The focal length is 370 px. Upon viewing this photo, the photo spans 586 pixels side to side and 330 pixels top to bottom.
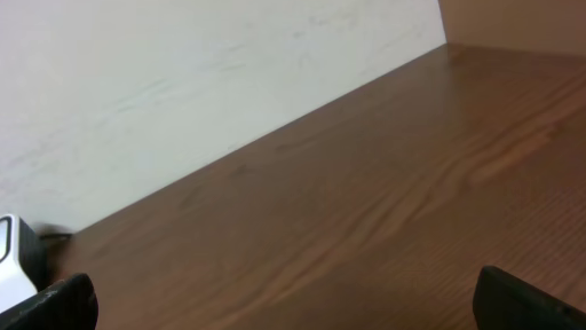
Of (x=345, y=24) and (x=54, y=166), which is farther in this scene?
(x=345, y=24)

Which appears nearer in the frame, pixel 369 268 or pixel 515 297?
pixel 515 297

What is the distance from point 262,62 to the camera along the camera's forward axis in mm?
574

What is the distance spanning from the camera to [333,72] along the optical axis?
0.616 meters

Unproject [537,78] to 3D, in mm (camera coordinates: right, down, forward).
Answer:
(300, -106, 466)

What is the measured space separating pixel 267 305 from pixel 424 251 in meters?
0.138

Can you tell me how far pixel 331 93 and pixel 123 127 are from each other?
1.097ft

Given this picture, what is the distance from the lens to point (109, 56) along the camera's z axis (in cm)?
50.5

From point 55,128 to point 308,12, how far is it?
408mm

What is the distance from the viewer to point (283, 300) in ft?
1.027

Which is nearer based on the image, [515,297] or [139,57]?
[515,297]

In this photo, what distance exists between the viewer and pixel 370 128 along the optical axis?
1.670 feet

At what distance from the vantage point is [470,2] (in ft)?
1.909

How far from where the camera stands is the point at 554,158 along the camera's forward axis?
34.1cm

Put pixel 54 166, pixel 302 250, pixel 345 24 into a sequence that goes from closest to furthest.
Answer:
1. pixel 302 250
2. pixel 54 166
3. pixel 345 24

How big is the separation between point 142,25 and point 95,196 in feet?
0.877

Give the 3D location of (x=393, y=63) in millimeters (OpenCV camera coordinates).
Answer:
(171, -173, 645)

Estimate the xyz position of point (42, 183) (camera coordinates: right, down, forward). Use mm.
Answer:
(-372, 28, 534)

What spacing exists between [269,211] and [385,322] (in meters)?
0.201

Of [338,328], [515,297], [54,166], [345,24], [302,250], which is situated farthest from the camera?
[345,24]

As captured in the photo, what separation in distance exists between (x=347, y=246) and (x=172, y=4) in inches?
15.86

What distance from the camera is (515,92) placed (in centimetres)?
45.9

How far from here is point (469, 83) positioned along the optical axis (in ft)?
1.698
